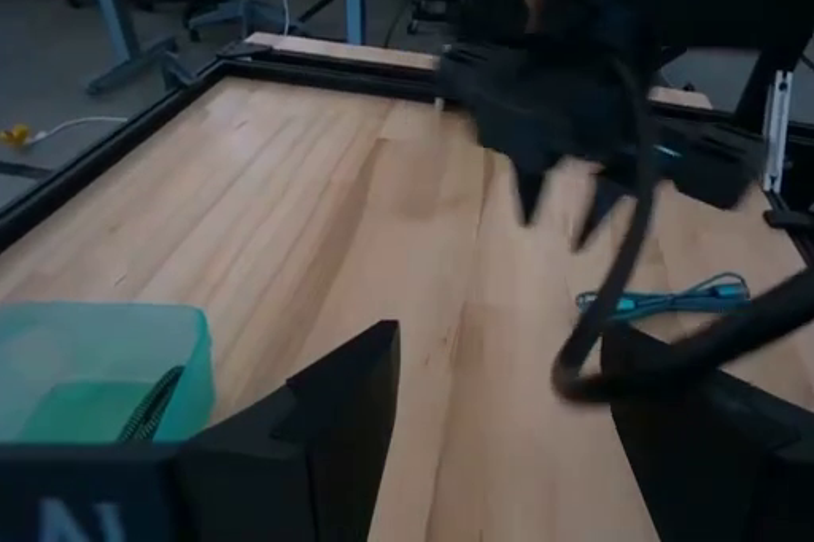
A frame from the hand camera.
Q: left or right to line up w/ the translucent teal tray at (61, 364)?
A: left
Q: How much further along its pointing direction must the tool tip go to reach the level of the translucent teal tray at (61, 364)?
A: around 8.3in
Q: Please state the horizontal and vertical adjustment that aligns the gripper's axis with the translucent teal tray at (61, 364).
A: 11.4in to the left, then 5.3in down
